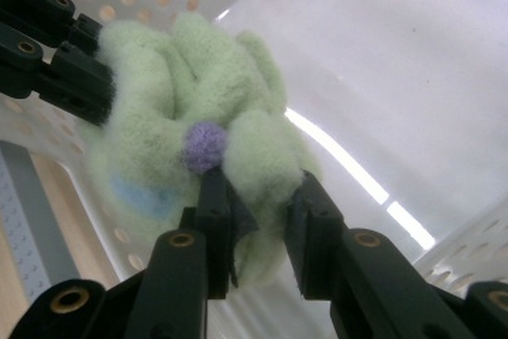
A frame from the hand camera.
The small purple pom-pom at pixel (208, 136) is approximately 1.1 cm in width.
